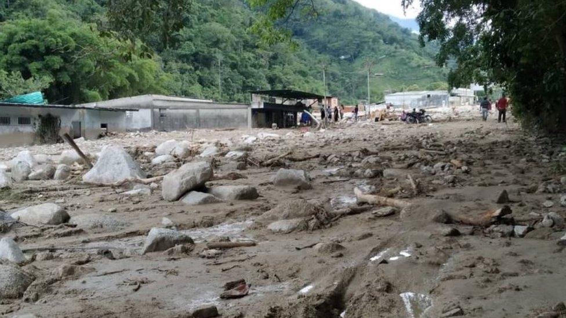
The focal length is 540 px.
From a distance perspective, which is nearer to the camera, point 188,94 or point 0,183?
point 0,183

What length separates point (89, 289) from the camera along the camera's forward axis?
12.5ft

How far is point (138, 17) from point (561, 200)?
5.87m

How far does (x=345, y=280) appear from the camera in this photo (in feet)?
12.4

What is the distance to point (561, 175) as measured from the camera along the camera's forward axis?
7.76 metres

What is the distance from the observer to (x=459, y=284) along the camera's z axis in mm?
3561

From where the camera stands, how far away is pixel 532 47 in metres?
9.10

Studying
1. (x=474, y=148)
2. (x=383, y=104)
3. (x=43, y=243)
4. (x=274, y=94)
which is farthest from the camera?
(x=383, y=104)

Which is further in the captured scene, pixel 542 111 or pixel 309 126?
pixel 309 126

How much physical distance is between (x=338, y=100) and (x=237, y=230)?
62.5 m

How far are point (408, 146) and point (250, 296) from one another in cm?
1128

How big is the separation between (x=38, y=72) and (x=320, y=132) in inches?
752

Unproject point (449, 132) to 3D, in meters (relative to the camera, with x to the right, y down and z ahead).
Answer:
(6.58, -1.05, 21.17)

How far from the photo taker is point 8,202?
792 centimetres

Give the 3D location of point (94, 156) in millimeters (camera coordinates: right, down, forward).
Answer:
(-5236, -80, 14875)

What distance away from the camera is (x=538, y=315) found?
2.89 metres

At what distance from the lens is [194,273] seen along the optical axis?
4.14 metres

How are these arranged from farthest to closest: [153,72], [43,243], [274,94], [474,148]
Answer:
[153,72] > [274,94] > [474,148] > [43,243]

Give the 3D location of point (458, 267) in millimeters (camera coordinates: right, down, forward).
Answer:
(1284, 793, 3924)

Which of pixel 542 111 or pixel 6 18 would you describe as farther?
pixel 6 18

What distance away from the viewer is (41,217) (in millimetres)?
6180

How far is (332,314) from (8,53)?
3589cm

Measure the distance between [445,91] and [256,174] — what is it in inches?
2722
